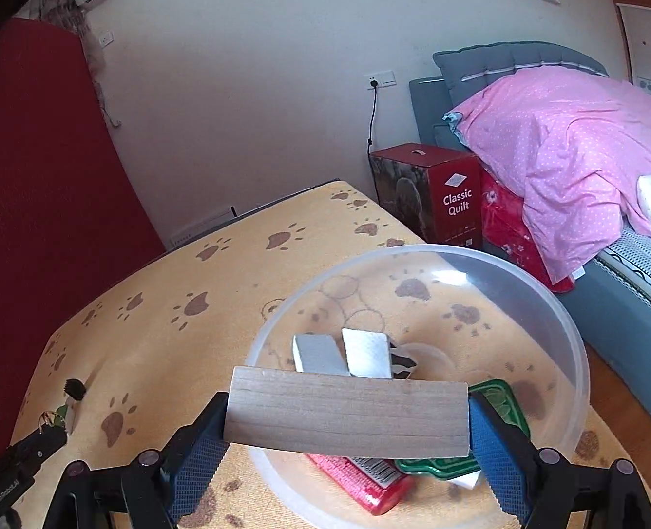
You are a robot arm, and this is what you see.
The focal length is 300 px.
The bowl near (564, 318) has a depth from the camera of 6 inches.
The direct distance between the bowl near (564, 318) and the yellow paw-print cloth near (164, 318) works out to 16 inches.
Judging by eye, the spot at pixel (418, 211) is 50 inches from the camera.
Measured in 3D, the distance from the wood block near (347, 419) to the spot at pixel (349, 126) is 63 inches.
From the camera's viewpoint, the farther of the wood block near (347, 419) and the yellow paw-print cloth near (164, 318) is the yellow paw-print cloth.
The spot at pixel (349, 126) sits 58 inches from the camera.
